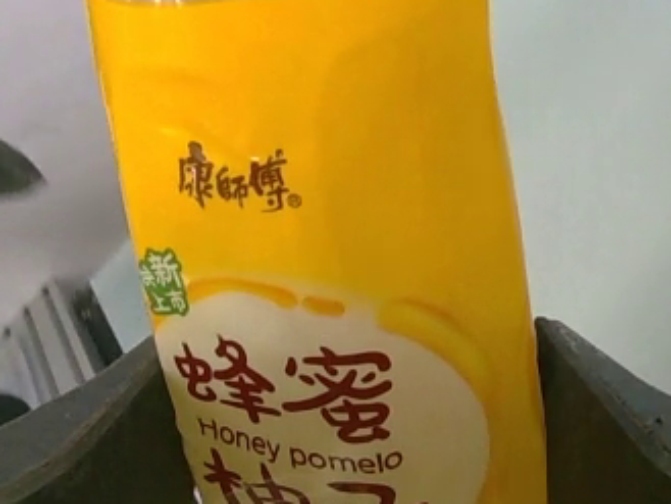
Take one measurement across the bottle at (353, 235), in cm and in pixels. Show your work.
Actual span ≈ 5.3 cm
Endpoints: (139, 264), (515, 214)
Span in the image = sqrt((515 - 139)^2 + (264 - 214)^2) = 379 px
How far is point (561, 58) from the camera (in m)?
0.59
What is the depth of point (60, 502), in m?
0.08
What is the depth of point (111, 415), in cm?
9.7
